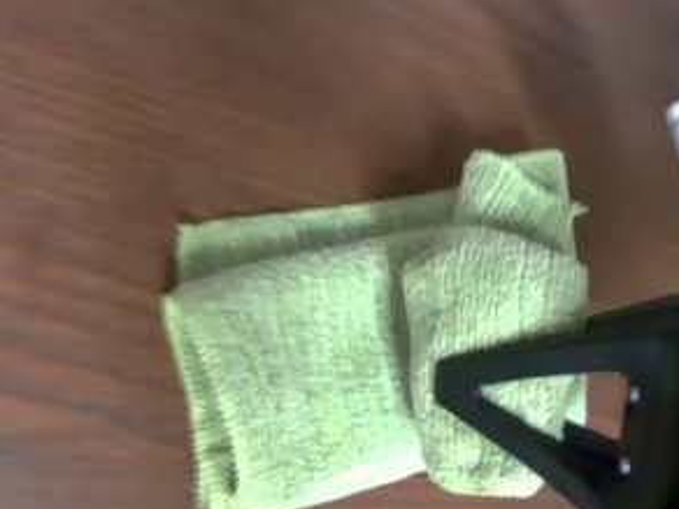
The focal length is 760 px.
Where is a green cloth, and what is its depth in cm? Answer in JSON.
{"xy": [329, 298], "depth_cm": 27.9}
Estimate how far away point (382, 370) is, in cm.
28.1
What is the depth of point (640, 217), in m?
0.388
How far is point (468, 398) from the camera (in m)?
0.238
